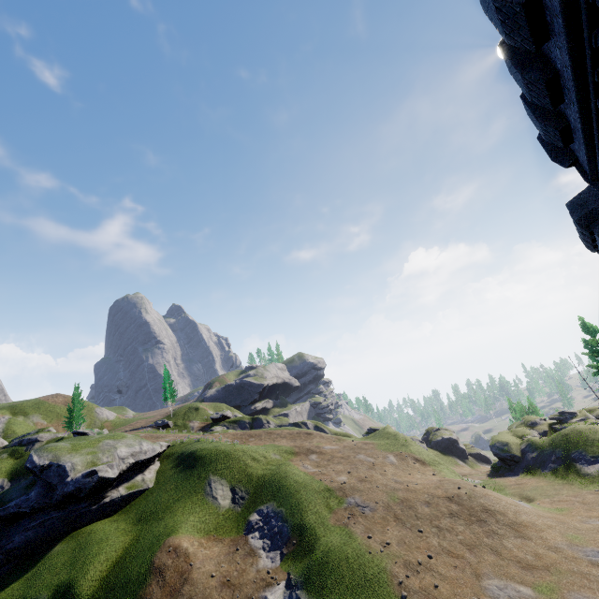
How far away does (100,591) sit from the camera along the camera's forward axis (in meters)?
19.6

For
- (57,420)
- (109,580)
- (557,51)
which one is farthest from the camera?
(57,420)

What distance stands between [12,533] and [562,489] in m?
44.1

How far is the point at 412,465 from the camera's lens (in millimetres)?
27375

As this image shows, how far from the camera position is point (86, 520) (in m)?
26.3

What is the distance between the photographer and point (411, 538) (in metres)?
17.7

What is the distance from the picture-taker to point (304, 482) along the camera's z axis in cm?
2545

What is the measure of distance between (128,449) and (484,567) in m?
30.8

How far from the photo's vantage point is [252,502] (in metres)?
25.8

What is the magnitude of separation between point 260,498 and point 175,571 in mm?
7804

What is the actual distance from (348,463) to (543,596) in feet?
56.1

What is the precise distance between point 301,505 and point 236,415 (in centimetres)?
4427

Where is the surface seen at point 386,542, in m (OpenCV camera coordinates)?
(5.10, 14.31, 17.64)

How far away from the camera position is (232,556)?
20531mm

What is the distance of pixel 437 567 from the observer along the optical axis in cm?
1545

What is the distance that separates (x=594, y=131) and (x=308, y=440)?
123ft

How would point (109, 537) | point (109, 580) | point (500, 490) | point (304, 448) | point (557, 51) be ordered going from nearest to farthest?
point (557, 51) → point (109, 580) → point (109, 537) → point (500, 490) → point (304, 448)

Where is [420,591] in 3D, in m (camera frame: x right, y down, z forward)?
(5.77, 13.92, 14.26)

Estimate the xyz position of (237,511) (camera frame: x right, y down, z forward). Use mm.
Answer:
(-5251, 17883, 25266)

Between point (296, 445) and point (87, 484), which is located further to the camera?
point (296, 445)

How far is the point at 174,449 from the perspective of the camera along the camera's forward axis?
117 ft

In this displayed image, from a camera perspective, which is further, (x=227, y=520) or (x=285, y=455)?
(x=285, y=455)

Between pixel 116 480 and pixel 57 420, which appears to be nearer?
pixel 116 480
